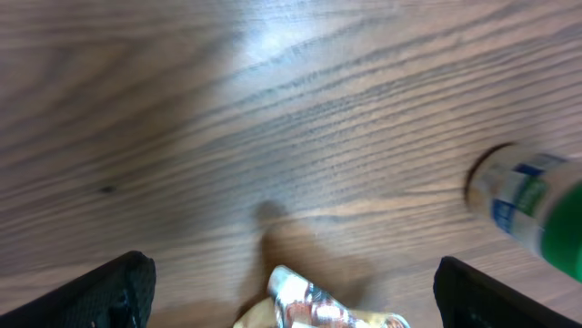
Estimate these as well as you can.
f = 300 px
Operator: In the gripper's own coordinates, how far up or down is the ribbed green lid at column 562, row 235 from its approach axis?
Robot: 1.4 inches down
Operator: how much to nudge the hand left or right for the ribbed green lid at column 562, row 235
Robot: 6.0 inches right
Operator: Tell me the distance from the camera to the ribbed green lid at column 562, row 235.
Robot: Approximately 6.5 inches
